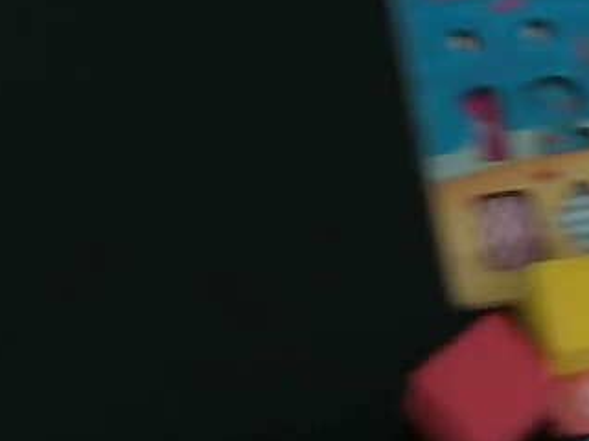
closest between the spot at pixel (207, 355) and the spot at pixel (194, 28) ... the spot at pixel (207, 355)
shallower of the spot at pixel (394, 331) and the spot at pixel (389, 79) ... the spot at pixel (394, 331)
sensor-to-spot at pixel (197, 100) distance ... 20 in
